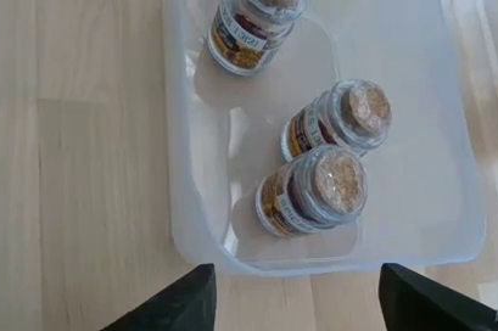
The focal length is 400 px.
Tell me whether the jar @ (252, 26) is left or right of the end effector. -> left
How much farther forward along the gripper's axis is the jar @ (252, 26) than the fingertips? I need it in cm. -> ~12.8 centimetres
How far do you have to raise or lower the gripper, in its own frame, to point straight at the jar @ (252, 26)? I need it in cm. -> up: 7.7 centimetres
